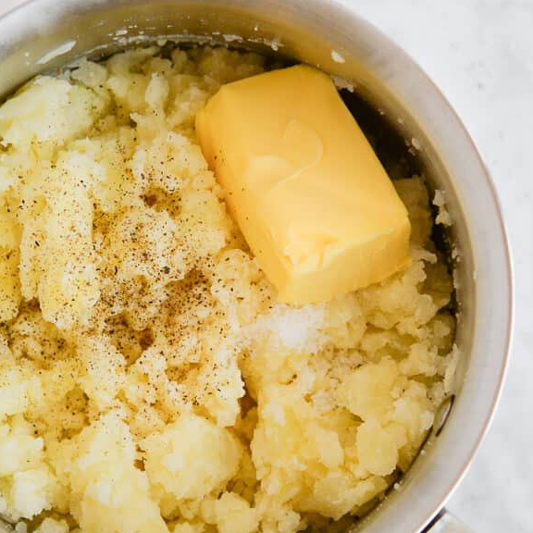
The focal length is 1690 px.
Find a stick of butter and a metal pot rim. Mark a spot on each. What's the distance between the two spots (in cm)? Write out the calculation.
Stick of butter: pixel (303, 184), depth ≈ 51.7 cm
Metal pot rim: pixel (126, 21), depth ≈ 53.6 cm
Offset in the image plane ≈ 7.6 cm
Depth offset = 53.6 - 51.7 = 1.9 cm
Total distance = √(offset in the image plane² + depth offset²) = √(7.6² + 1.9²) = 7.8 cm
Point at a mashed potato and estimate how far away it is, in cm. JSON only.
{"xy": [155, 337], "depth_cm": 53.5}
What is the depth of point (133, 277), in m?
0.536
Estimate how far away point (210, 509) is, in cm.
52.9
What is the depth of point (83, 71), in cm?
55.2
